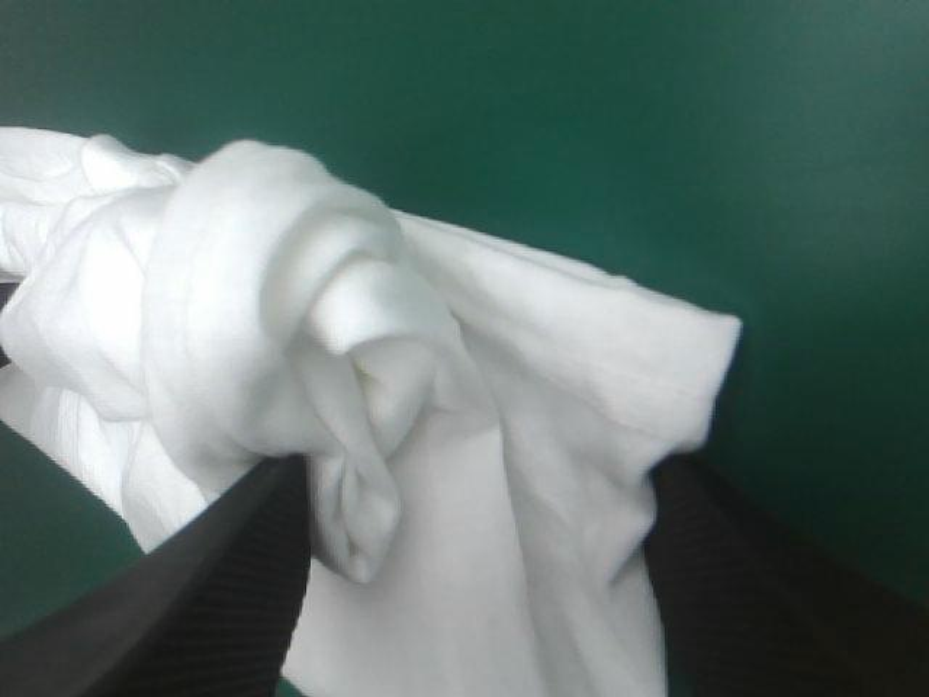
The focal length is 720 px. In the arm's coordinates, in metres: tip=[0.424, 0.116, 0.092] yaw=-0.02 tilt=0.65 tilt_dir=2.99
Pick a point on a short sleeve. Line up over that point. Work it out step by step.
Short sleeve: pixel (639, 350)
Spot straight below the gripper: (479, 497)
Offset right in the image ≈ 0.022 m
Offset up in the image ≈ 0.029 m
Image right, in the arm's axes = (cos(yaw), sin(yaw)) = (cos(-0.02), sin(-0.02)) = (1.000, -0.020)
Image up, in the arm's axes = (-sin(yaw), cos(yaw)) = (0.020, 1.000)
Move = offset right * image right + offset up * image up = 0.022 * (1.000, -0.020) + 0.029 * (0.020, 1.000) = (0.023, 0.029) m
New position = tip + move = (0.424, 0.116) + (0.023, 0.029) = (0.447, 0.145) m
Distance to move = sqrt(0.023^2 + 0.029^2) = 0.037 m
Already lined up (within 0.02 m)? 0.037 >= 0.02, so no
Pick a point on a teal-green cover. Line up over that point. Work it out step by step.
Teal-green cover: pixel (653, 145)
Spot straight below the gripper: (479, 497)
Offset right in the image ≈ 0.020 m
Offset up in the image ≈ 0.059 m
Image right, in the arm's axes = (cos(yaw), sin(yaw)) = (cos(-0.02), sin(-0.02)) = (1.000, -0.020)
Image up, in the arm's axes = (-sin(yaw), cos(yaw)) = (0.020, 1.000)
Move = offset right * image right + offset up * image up = 0.020 * (1.000, -0.020) + 0.059 * (0.020, 1.000) = (0.021, 0.059) m
New position = tip + move = (0.424, 0.116) + (0.021, 0.059) = (0.445, 0.175) m
Distance to move = sqrt(0.021^2 + 0.059^2) = 0.063 m
Already lined up (within 0.02 m)? 0.063 >= 0.02, so no
